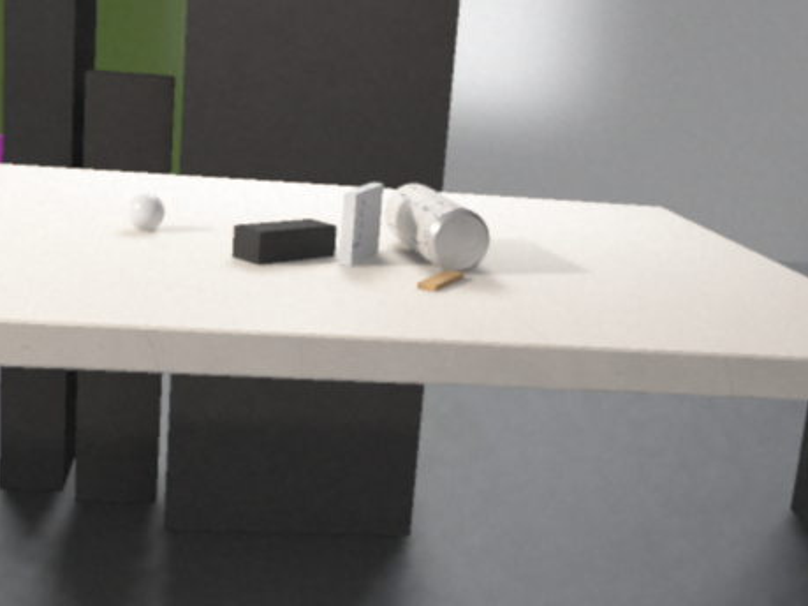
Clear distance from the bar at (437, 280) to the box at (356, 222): 7.2 centimeters
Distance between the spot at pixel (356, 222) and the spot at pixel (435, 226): 6.3 centimeters
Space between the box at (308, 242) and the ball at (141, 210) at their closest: 10.3 centimeters
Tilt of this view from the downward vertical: 76°
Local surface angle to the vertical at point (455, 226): 1°
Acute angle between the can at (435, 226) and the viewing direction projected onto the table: 18°
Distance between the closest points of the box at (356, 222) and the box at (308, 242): 1.3 centimeters
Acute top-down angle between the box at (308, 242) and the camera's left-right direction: 46°
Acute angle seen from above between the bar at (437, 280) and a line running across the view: 66°
